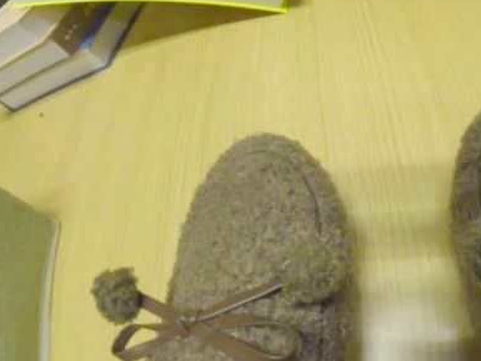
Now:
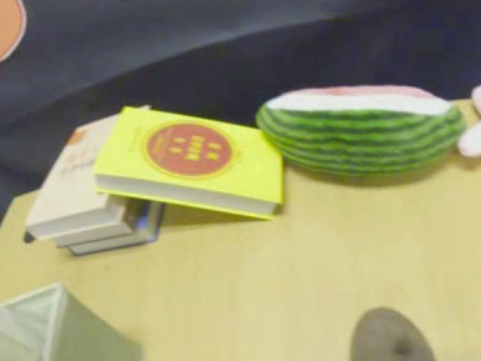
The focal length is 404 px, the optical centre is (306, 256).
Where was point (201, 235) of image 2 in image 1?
[172, 47]
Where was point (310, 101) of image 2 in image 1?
out of view
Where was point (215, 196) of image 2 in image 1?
out of view
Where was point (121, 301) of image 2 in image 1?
[46, 156]
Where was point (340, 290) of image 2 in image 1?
[410, 94]
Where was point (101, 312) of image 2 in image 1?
[21, 178]
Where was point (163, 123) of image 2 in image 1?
out of view
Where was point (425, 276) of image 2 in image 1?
out of view
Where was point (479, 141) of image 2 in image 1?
out of view
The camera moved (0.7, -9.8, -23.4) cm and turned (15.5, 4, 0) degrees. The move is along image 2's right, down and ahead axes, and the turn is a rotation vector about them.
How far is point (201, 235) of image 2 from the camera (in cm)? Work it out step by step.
Same point in image 1: (172, 47)
Lens distortion: too large to triangulate
Depth: about 59.9 cm
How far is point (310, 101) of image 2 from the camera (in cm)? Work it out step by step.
Same point in image 1: out of view, so can't triangulate
Depth: about 51.9 cm
